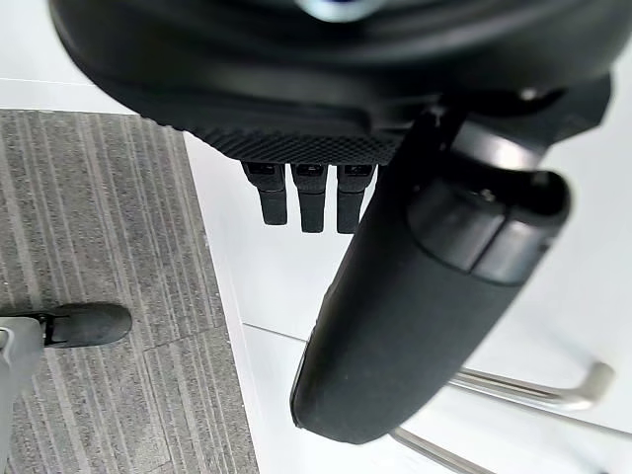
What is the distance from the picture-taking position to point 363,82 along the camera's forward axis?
4.7 centimetres

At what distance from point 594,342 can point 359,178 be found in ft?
0.44

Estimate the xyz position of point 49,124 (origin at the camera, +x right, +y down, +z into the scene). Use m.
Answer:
(-0.464, -0.205, 0.483)

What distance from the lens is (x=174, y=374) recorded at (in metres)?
0.57

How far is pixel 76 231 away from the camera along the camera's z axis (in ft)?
1.63

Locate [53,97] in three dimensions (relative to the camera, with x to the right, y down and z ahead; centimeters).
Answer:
(-43.3, -23.7, 45.5)

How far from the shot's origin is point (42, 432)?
0.46m

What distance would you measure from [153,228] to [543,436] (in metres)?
0.62

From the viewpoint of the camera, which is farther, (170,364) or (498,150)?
(170,364)

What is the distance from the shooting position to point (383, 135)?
0.197 feet

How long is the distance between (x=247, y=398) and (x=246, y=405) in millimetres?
28

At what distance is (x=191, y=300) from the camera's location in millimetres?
598

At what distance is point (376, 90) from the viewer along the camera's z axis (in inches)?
1.90

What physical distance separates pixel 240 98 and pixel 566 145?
0.482ft

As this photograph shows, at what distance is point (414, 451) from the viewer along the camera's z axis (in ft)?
0.80

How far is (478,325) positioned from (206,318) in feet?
2.11

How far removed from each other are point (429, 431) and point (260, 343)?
0.34 meters

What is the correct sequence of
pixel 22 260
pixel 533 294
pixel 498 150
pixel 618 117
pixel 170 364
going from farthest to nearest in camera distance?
pixel 170 364 → pixel 22 260 → pixel 533 294 → pixel 618 117 → pixel 498 150

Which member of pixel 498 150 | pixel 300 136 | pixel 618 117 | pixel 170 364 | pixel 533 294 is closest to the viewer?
pixel 498 150

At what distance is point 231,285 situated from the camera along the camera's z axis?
0.56 meters

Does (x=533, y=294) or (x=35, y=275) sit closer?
(x=533, y=294)

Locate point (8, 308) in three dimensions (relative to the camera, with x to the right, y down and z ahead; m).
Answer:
(-0.496, 0.091, 0.445)

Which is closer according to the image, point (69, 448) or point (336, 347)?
point (336, 347)
